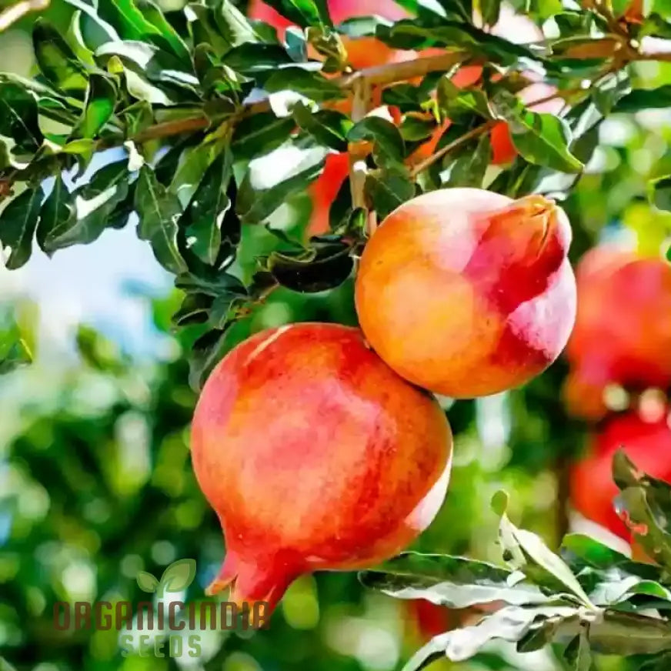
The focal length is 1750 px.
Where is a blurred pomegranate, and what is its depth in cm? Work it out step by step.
Position in the image: (632, 328)
Endpoints: (582, 416), (668, 264)
Span in the image = √((668 − 582)² + (416 − 264)²) = 175 px
Physical span ≈ 9.4 cm
Distance from the camera = focal length × physical span / span in the image = 1750 × 9.4 / 175 = 94.0 cm
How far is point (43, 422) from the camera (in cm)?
101.7
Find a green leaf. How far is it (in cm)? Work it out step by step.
Position in the image: (449, 580)
Endpoints: (360, 572), (545, 595)
Span in the image = √((545 − 360)² + (595 − 572)²) = 186 px
Physical span ≈ 6.3 cm
Distance from the camera = focal length × physical span / span in the image = 1750 × 6.3 / 186 = 59.3 cm
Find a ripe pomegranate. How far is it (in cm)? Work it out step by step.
Position in the image: (314, 457)
Endpoints: (270, 602), (353, 330)
Span in the image = √((353 − 270)² + (602 − 330)²) = 284 px
Physical span ≈ 8.8 cm
Distance from the camera = focal length × physical span / span in the image = 1750 × 8.8 / 284 = 54.2 cm
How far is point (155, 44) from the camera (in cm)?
58.4
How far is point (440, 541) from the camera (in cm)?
99.0
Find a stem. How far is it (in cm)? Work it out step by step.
Position in the image: (358, 146)
Endpoints: (357, 208), (360, 78)
Span in the image = √((360 − 357)² + (208 − 78)²) = 130 px
Physical span ≈ 4.2 cm
Distance from the camera = focal length × physical span / span in the image = 1750 × 4.2 / 130 = 56.5 cm
